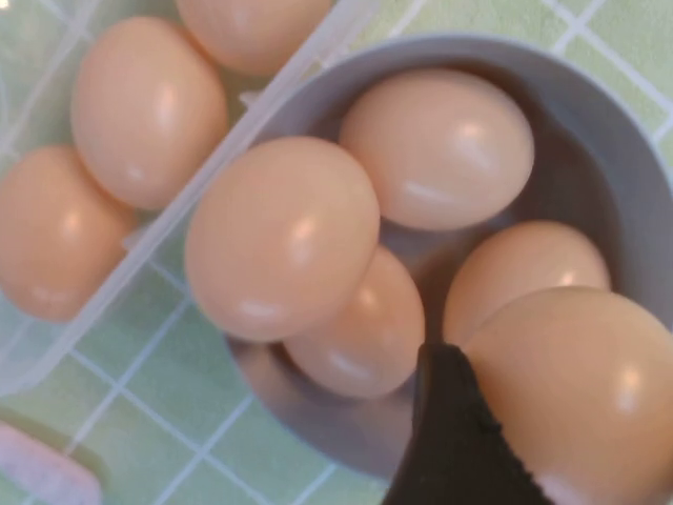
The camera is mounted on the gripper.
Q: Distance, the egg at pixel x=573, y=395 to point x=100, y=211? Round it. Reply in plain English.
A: They're about 14 centimeters apart.
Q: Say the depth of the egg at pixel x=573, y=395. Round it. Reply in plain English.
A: The depth is 11 centimeters.
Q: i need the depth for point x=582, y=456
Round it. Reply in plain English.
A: The camera is 10 centimeters from point x=582, y=456.
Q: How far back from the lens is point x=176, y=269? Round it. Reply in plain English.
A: It's 22 centimeters away.
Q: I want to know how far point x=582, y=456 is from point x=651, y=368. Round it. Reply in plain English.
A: That's roughly 2 centimeters.
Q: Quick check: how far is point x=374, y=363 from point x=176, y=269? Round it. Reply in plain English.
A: Roughly 8 centimeters in a straight line.
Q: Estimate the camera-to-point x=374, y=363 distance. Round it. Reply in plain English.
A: 18 centimeters, roughly.
